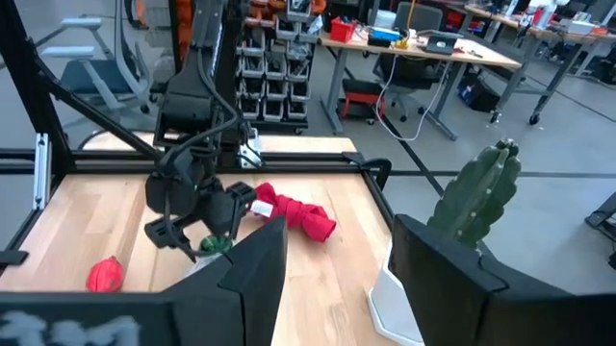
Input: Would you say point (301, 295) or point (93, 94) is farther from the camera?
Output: point (93, 94)
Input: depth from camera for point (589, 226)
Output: approximately 2.21 metres
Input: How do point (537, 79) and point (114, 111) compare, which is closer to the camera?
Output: point (114, 111)
